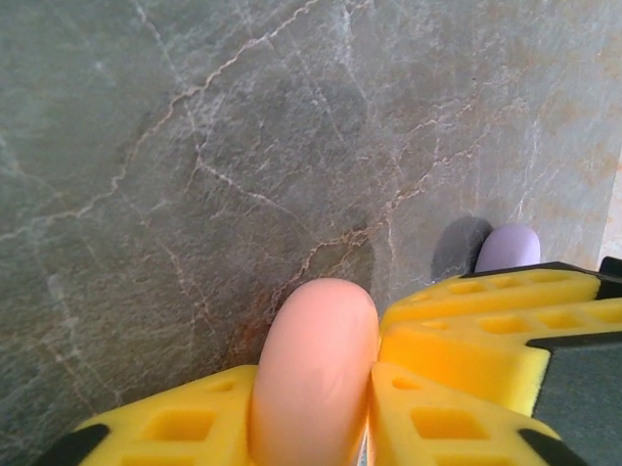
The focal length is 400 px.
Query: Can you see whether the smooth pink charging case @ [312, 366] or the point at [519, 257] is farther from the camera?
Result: the point at [519, 257]
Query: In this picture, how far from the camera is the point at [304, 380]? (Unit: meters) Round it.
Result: 0.07 m
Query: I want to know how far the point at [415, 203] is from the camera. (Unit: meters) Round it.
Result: 0.14 m
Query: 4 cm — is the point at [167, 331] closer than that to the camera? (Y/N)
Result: N
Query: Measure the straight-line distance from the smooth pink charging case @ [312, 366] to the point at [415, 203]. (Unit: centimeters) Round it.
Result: 9 cm
